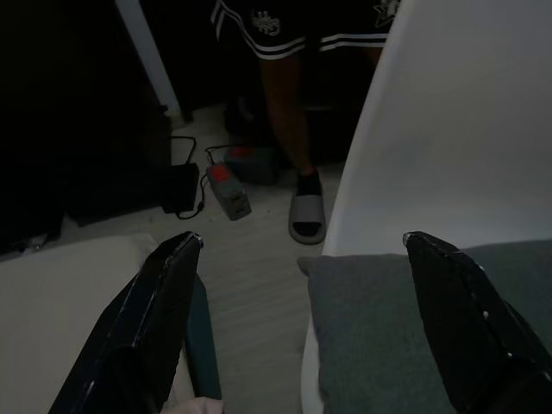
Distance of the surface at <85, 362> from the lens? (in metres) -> I'd estimate 0.063 m.
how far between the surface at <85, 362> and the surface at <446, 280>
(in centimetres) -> I'd say 8.1 cm.
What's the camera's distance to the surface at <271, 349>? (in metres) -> 0.858 m from the camera.
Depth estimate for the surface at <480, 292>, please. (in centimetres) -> That's 7.6 cm.
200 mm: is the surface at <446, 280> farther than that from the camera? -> No.
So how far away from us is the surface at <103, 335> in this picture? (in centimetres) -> 6.7 cm from the camera.
